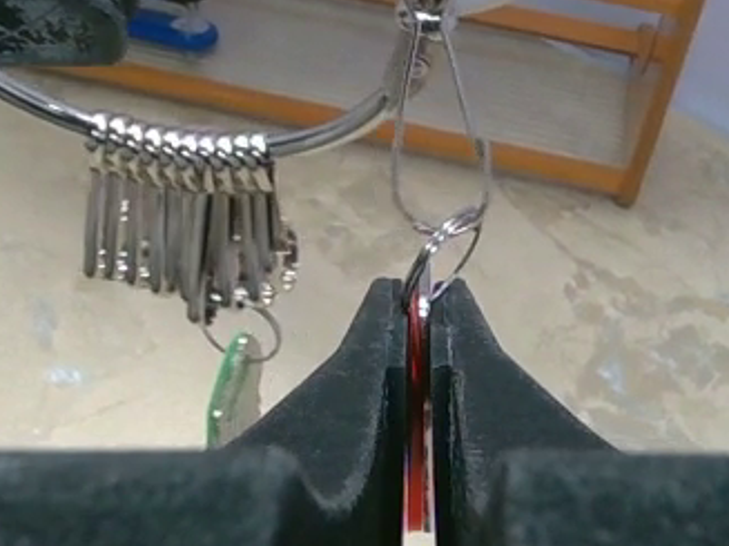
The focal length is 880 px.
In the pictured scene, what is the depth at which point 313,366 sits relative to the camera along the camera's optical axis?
0.490 meters

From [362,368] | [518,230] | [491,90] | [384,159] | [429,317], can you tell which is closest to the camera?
[362,368]

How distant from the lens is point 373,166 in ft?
1.957

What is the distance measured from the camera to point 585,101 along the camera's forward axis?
65.1 centimetres

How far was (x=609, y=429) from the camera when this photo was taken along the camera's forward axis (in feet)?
1.537

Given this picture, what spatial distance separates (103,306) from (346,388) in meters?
0.440

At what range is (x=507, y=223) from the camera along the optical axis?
56.6 centimetres

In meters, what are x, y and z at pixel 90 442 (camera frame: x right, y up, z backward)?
(-0.136, -0.084, -0.456)

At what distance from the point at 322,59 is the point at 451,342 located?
58.7cm

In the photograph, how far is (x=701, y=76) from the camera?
662 millimetres

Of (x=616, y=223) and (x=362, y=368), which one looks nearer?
(x=362, y=368)

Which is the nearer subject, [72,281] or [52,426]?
[52,426]

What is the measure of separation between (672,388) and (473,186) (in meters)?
0.187

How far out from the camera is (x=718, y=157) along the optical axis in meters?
0.617

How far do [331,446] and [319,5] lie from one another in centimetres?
68.4

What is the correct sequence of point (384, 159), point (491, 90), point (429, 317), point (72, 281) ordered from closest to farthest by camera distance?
point (429, 317) → point (72, 281) → point (384, 159) → point (491, 90)

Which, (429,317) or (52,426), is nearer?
(429,317)

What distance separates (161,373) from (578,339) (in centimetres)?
23.4

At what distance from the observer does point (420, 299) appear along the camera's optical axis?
13.3cm

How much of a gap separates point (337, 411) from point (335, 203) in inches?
19.06

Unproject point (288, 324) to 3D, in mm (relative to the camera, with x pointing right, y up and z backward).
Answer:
(-42, -28, -509)

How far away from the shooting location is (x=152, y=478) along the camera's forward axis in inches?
1.38

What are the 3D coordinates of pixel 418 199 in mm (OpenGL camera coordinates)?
(36, 49, -577)
